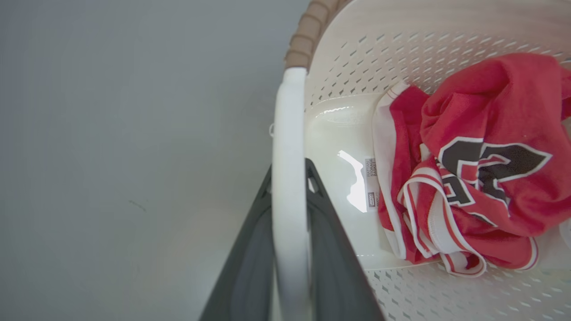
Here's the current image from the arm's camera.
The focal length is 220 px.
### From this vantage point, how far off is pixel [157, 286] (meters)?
I'd say 0.230 m.

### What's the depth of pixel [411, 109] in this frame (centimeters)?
Around 18.9 cm.

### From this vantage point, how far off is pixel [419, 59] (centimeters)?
It's about 15.7 cm away.

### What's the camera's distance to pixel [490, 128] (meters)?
The camera is 0.126 m from pixel [490, 128].

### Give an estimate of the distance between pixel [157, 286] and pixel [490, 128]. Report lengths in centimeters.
approx 32.3 cm

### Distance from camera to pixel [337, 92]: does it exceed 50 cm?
No

